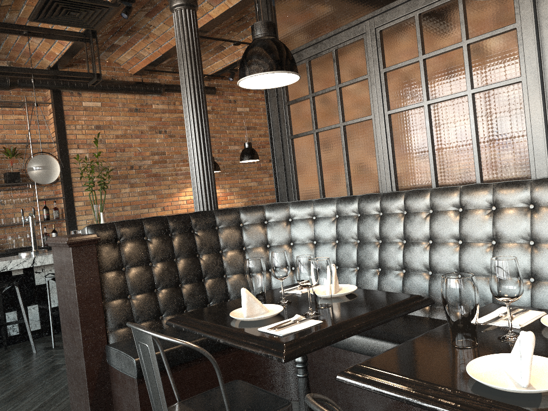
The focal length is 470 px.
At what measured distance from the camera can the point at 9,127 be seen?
698 cm

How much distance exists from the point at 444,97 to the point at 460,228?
97 centimetres

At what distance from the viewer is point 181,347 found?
2.60 m

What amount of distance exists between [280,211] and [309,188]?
773 mm

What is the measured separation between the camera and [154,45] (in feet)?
22.2

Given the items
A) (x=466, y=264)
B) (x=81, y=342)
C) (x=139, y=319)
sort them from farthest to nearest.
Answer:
(x=139, y=319) → (x=81, y=342) → (x=466, y=264)

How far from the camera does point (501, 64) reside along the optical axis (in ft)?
9.08

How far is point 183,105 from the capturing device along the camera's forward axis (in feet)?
13.0

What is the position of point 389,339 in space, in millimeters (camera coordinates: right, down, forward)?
(564, 650, 2310)

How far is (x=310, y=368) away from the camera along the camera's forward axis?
2.80 m

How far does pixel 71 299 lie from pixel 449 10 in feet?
9.54

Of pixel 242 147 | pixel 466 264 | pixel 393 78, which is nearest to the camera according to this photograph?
pixel 466 264

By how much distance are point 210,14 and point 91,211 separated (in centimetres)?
349

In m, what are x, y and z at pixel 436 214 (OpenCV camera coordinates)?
(0.91, 0.05, 2.66)

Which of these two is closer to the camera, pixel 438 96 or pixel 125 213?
pixel 438 96

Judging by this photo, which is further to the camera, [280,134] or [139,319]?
[280,134]

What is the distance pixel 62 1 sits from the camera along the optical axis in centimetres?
398

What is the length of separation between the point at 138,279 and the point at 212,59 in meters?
5.62

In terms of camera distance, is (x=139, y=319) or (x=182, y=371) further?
(x=139, y=319)

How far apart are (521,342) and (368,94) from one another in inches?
107

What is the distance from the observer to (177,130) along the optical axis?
27.0ft

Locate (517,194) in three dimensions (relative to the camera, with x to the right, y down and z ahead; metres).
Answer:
(1.19, -0.05, 2.32)

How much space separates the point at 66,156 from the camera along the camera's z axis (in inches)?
278
